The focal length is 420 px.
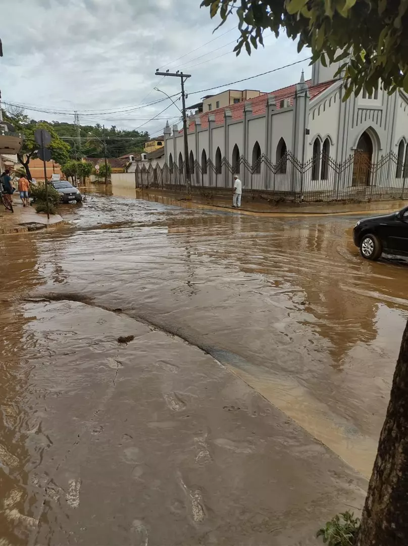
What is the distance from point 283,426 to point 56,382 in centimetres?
233

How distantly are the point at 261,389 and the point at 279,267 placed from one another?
18.2 ft

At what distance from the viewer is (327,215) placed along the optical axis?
2158 centimetres

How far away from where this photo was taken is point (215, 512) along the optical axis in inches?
102

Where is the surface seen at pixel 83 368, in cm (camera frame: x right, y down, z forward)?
(-133, 105, 460)

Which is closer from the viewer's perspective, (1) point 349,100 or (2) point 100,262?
(2) point 100,262

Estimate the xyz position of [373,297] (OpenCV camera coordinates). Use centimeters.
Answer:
(295, 43, 727)

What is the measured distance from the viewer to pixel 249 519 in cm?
254

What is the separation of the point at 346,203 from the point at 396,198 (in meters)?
4.83

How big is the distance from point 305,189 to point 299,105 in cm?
466

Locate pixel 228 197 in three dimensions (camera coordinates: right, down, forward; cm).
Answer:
(184, -551, 3073)

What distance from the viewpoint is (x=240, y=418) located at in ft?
11.9

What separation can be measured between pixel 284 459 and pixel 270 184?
2495cm

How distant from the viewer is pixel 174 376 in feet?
14.4

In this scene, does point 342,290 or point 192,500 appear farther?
point 342,290

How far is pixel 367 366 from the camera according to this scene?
479 centimetres

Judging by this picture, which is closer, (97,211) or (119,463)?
(119,463)

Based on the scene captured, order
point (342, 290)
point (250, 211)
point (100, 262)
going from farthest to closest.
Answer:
point (250, 211), point (100, 262), point (342, 290)

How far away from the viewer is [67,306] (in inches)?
268

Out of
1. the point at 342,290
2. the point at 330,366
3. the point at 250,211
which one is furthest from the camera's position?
the point at 250,211

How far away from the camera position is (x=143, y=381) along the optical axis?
430cm

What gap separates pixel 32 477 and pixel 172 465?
0.99 metres

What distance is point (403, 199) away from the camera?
1078 inches
